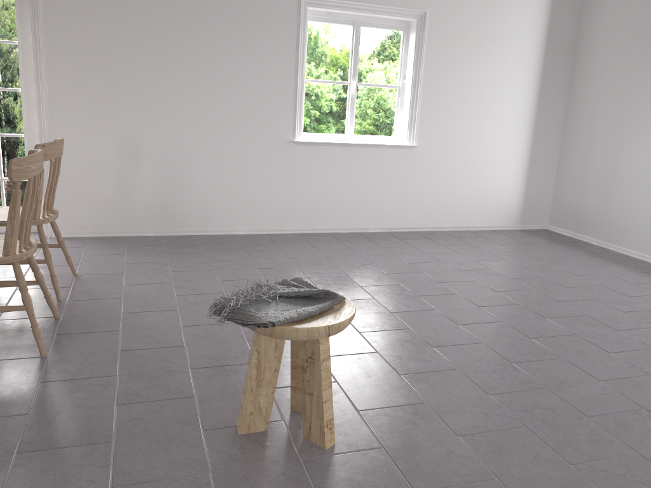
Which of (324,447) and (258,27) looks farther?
(258,27)

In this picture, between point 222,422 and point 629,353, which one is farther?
point 629,353

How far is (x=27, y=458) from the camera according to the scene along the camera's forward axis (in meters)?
1.84

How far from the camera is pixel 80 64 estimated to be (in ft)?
14.5

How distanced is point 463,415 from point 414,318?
1.06 m

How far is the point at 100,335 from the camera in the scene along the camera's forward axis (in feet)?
9.22

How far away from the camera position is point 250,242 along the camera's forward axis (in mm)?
4860

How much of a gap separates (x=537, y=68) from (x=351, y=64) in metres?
1.94

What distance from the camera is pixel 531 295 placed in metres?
3.85

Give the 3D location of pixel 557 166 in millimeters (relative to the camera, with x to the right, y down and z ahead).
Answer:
(2490, -828, 6041)

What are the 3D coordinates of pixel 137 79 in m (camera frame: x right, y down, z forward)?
(-1.52, -1.33, 4.57)

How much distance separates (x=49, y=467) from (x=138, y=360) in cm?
79

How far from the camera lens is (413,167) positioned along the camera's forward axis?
553 centimetres

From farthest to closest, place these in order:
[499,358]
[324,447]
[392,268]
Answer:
1. [392,268]
2. [499,358]
3. [324,447]

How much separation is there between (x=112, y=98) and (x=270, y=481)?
370 cm

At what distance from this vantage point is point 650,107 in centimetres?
494

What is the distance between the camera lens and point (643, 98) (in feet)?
16.4

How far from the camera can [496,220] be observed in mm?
5977

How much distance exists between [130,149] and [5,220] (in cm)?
168

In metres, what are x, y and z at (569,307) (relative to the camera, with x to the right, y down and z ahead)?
(1.58, 0.41, 3.65)

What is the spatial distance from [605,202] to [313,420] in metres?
4.51

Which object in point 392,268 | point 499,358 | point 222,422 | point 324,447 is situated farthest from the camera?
point 392,268

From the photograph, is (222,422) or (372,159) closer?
(222,422)
